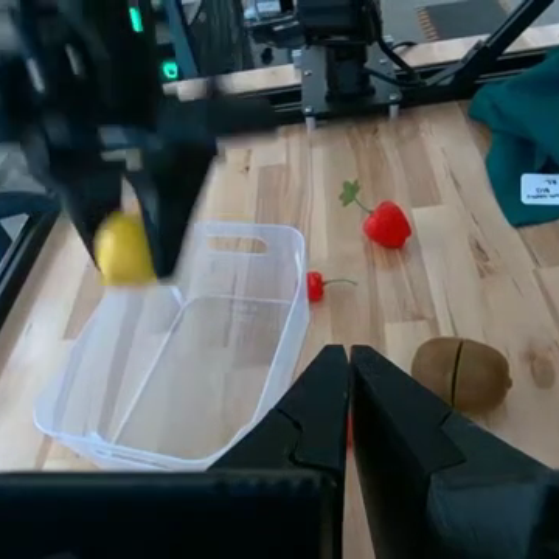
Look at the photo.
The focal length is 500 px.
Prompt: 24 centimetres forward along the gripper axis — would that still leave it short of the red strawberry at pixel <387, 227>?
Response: yes

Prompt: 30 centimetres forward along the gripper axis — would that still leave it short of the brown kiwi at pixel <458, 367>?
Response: no

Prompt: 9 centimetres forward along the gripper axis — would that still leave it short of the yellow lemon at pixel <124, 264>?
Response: yes

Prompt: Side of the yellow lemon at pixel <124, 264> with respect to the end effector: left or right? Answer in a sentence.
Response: To center on the yellow lemon at pixel <124, 264>, the arm must translate left.

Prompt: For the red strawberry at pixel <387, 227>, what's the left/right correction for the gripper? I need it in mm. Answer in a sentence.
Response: In the left-right direction, the red strawberry at pixel <387, 227> is displaced from the claw by 61 millimetres to the right.

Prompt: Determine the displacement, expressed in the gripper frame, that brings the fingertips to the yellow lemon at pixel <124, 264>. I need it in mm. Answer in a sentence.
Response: Measured from the fingertips in gripper coordinates, the yellow lemon at pixel <124, 264> lies 118 millimetres to the left, 33 millimetres down and 180 millimetres forward.

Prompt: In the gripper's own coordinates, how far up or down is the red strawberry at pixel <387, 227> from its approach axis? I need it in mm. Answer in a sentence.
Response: The TCP, moving up or down in the tool frame to center on the red strawberry at pixel <387, 227>, needs to go 55 millimetres down.

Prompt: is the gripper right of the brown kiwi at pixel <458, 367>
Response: no

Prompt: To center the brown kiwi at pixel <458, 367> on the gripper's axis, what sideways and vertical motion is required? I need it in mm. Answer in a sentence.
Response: To center the brown kiwi at pixel <458, 367> on the tool axis, the gripper moves 89 millimetres to the right and 112 millimetres down.

